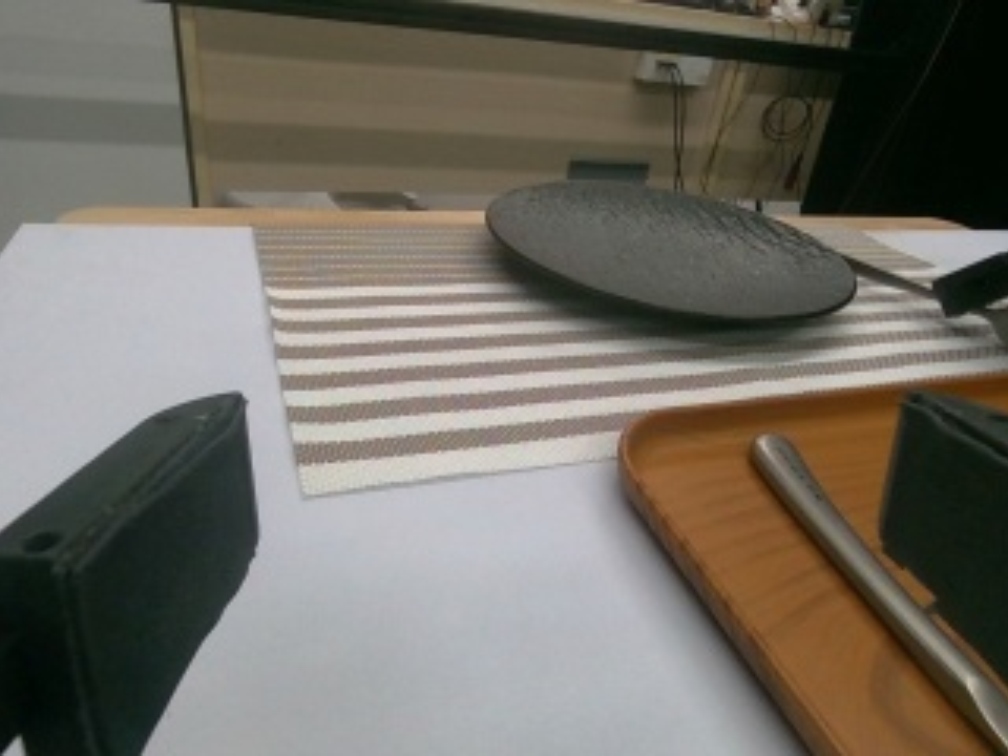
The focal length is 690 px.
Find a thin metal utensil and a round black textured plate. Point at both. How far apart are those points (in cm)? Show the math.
Thin metal utensil: at (971, 691), depth ≈ 16.3 cm
Round black textured plate: at (669, 250), depth ≈ 41.7 cm
Difference in the image plane ≈ 15.3 cm
Depth difference = 41.7 − 16.3 = 25.4 cm
Straight-line distance = √(difference in the image plane² + depth difference²) = √(15.3² + 25.4²) = 29.7 cm
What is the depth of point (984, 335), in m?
0.382
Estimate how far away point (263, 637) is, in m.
0.163
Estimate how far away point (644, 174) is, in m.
1.648
